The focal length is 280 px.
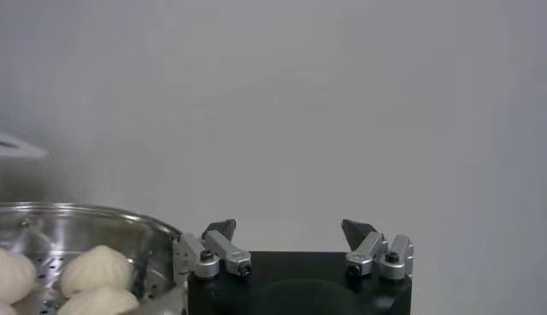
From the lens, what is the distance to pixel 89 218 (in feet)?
1.40

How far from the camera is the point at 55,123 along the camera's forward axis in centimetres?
89.6

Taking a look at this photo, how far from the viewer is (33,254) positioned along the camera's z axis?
15.27 inches

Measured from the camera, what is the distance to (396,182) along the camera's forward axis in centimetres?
45.2

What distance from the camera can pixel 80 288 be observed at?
1.066 feet

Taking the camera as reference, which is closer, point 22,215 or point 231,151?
point 22,215

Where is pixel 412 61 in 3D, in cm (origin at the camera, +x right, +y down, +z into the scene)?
(21.7, -15.9, 45.1)

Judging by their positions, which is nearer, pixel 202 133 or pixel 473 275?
pixel 473 275

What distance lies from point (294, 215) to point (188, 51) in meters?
0.47

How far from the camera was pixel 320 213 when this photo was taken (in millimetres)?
492

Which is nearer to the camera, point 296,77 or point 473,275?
point 473,275

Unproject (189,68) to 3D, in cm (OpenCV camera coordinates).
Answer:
(-20.9, -22.1, 67.5)

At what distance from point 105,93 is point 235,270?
2.807ft

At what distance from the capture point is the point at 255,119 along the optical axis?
22.60 inches

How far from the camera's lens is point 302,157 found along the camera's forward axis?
1.689 feet

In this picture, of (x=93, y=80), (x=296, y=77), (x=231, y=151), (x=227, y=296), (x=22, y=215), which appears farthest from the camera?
(x=93, y=80)

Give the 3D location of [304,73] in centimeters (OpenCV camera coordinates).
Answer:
(5.3, -16.4, 53.2)

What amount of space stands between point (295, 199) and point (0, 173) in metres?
1.16

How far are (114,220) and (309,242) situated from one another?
0.32 m

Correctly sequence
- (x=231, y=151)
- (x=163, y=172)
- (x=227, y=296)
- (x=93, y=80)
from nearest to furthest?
(x=227, y=296) → (x=231, y=151) → (x=163, y=172) → (x=93, y=80)

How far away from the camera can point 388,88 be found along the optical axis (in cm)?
46.4

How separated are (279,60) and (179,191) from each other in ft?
1.21

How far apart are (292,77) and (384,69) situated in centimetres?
16.6
